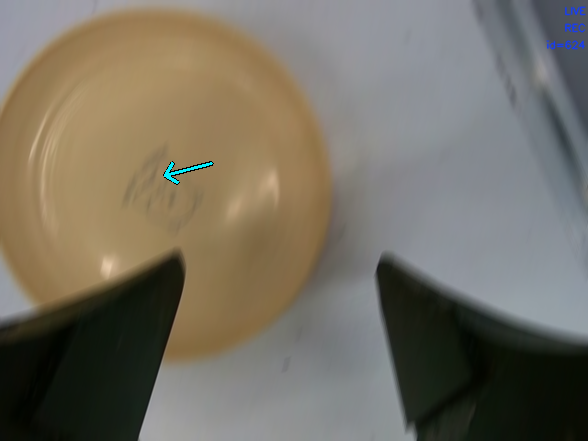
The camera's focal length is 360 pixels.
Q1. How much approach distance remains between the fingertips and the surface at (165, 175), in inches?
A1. 3.4 in

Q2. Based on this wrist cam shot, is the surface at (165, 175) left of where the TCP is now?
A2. yes

